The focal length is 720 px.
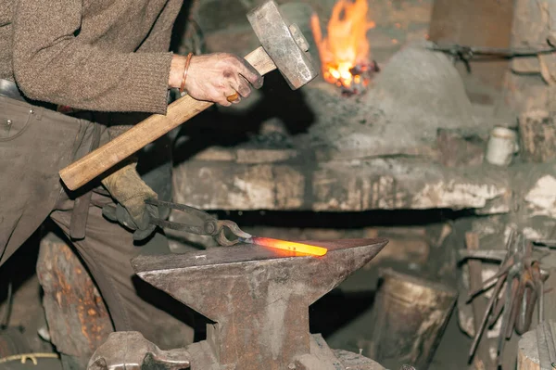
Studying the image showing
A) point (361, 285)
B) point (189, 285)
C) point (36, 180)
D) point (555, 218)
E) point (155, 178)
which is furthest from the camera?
point (361, 285)

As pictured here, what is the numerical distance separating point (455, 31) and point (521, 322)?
2.00 meters

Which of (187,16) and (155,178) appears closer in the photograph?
(155,178)

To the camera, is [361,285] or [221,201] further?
[361,285]

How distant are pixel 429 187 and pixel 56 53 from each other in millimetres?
2349

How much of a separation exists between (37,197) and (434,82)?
2.66 metres

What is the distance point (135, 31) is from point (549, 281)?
239 cm

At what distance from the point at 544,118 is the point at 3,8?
2.99 metres

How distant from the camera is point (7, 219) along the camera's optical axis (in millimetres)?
2543

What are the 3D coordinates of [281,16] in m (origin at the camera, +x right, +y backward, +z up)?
(0.01, -2.32, 0.54)

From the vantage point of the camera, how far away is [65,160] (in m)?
2.69

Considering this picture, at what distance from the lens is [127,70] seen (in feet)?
7.50

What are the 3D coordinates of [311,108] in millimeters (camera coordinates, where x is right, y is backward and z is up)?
(200, -4250, 455)

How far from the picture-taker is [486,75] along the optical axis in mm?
4684

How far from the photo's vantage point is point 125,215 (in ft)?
9.00

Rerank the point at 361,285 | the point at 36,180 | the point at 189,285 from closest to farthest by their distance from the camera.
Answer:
the point at 189,285 < the point at 36,180 < the point at 361,285

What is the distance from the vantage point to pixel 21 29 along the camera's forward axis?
2164 mm

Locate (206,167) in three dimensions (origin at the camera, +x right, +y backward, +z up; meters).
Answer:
(-0.38, -3.83, 0.09)

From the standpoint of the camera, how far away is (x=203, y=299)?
2189mm

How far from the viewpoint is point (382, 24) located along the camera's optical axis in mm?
4727

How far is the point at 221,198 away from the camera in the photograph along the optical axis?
3.84m

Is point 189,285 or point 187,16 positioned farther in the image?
point 187,16

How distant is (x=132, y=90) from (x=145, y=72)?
0.07m
